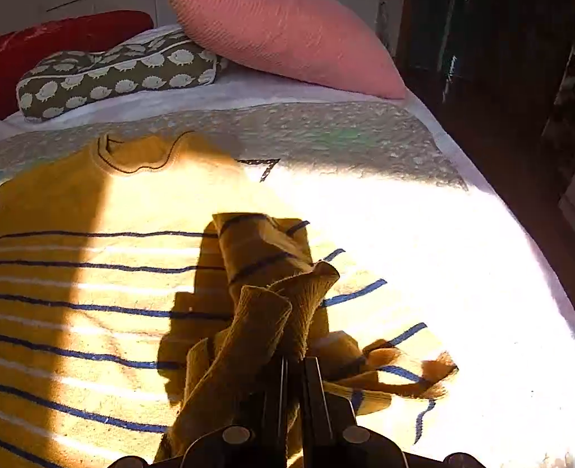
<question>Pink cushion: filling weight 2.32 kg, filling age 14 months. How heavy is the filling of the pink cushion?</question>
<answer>2.32 kg</answer>
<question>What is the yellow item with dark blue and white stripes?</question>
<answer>A striped shirt</answer>
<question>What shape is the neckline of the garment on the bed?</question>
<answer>It is a rounded, curved neckline.</answer>
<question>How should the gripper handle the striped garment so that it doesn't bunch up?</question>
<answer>Pinch it lightly by an edge, lift it slowly and lay it down flat.</answer>
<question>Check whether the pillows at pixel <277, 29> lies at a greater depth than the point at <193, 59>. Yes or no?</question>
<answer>no</answer>
